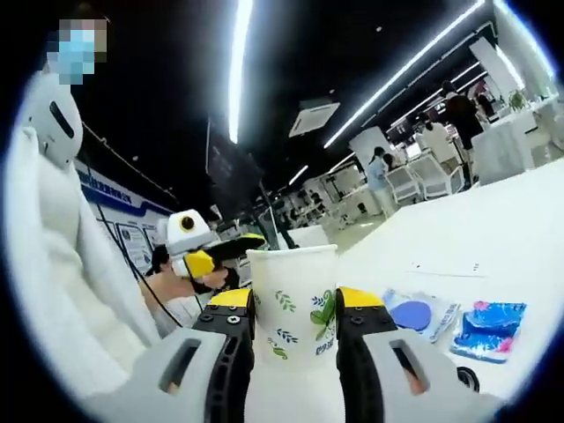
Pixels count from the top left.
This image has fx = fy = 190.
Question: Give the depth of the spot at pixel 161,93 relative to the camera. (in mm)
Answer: approximately 1422 mm

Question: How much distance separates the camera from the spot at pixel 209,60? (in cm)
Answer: approximately 136 cm

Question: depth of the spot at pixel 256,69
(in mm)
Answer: approximately 1829 mm

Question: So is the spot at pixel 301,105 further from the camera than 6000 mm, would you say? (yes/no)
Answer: no

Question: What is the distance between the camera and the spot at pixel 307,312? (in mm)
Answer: approximately 87 mm

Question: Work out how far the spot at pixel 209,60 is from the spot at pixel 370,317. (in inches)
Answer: approximately 88 in

